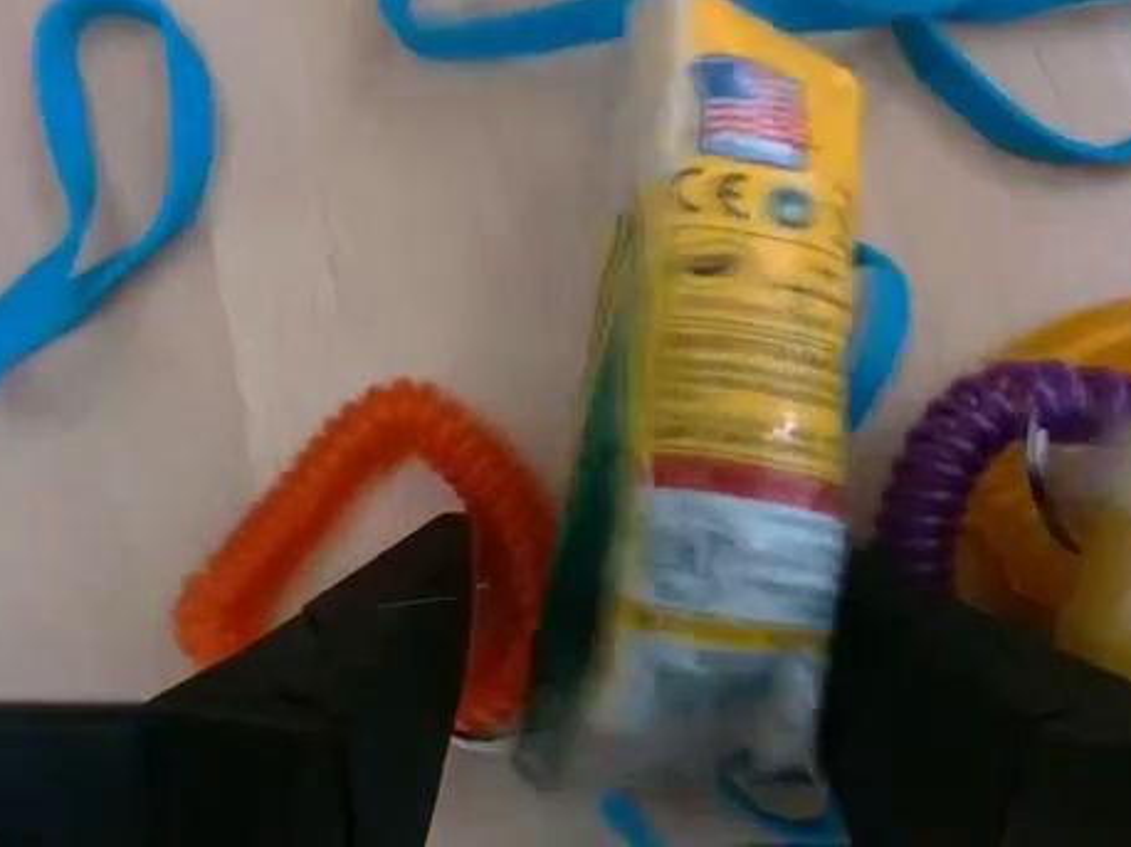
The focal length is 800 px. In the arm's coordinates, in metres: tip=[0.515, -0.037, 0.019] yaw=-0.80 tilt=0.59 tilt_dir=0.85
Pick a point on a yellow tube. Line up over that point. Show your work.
Yellow tube: at (719, 428)
Going straight down, the gripper lands at: (616, 552)
Error right in the image ≈ 0.009 m
Error up in the image ≈ 0.009 m
Image right, in the arm's axes = (cos(yaw), sin(yaw)) = (cos(-0.80), sin(-0.80)) = (0.697, -0.717)
Image up, in the arm's axes = (-sin(yaw), cos(yaw)) = (0.717, 0.697)
Move = error right × image right + error up × image up = 0.009 × (0.697, -0.717) + 0.009 × (0.717, 0.697) = (0.013, 0.000) m
Target = tip + move = (0.515, -0.037) + (0.013, 0.000) = (0.528, -0.037) m
Distance to move = √(0.013² + 0.000²) = 0.013 m
Lined up to begin with (within 0.02 m)? 0.013 < 0.02, so yes
